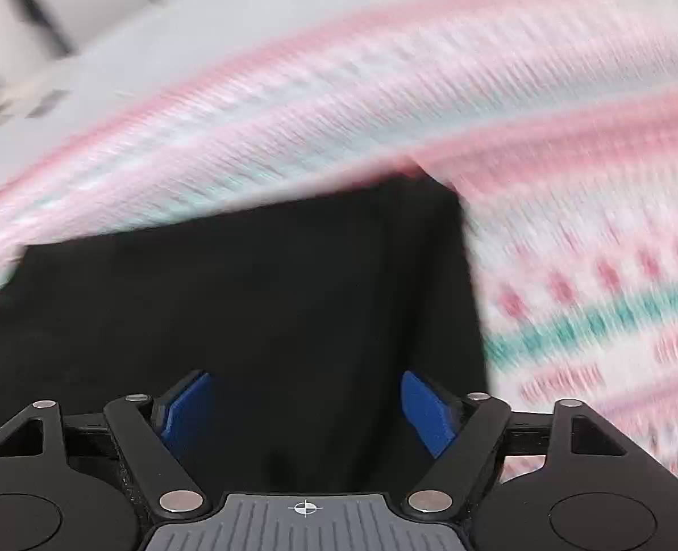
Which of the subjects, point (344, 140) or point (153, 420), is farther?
point (344, 140)

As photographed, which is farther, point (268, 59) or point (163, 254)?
point (268, 59)

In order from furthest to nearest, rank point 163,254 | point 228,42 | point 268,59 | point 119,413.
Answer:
point 228,42, point 268,59, point 163,254, point 119,413

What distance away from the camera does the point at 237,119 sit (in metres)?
0.39

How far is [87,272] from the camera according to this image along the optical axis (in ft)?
1.03

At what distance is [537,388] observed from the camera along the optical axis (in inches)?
6.38

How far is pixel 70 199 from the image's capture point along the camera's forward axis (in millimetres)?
429

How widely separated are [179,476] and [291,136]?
12.15 inches

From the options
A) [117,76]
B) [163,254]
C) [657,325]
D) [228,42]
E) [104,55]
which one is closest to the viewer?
[657,325]

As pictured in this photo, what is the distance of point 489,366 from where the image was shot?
17.8cm

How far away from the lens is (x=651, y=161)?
204 mm

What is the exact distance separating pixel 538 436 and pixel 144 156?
45.2 centimetres

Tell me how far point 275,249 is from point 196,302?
0.200 ft

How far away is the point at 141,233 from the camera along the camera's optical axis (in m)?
0.32

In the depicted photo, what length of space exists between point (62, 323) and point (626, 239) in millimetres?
398

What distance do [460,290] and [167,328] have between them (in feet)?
0.58

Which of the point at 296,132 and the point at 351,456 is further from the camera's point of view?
the point at 296,132

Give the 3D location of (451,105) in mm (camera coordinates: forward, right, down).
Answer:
(290, 86, -127)

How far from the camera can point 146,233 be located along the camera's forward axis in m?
0.32

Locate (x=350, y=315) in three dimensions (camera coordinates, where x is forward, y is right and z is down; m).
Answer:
(0.216, 0.006, 0.021)

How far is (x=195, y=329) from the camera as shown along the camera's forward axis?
0.24 m

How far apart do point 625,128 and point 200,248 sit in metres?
0.31

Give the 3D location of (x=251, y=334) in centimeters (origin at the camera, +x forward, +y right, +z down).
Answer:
(22.9, -4.8, 3.3)
